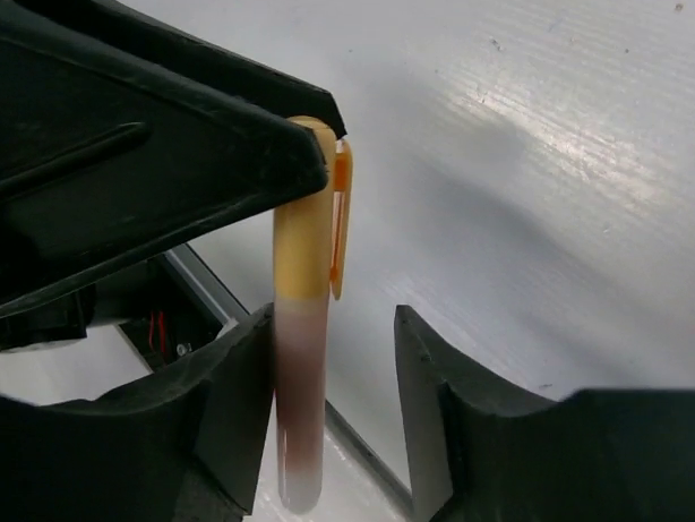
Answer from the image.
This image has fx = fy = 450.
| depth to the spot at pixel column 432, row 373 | 8.8 centimeters. |
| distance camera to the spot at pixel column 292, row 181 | 9.3 centimeters. |
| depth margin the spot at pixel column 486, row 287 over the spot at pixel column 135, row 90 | 14.8 centimeters. |
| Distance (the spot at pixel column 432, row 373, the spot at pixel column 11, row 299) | 9.0 centimeters. |
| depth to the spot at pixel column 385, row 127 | 26.5 centimeters. |
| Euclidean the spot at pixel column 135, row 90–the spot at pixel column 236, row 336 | 6.0 centimeters. |
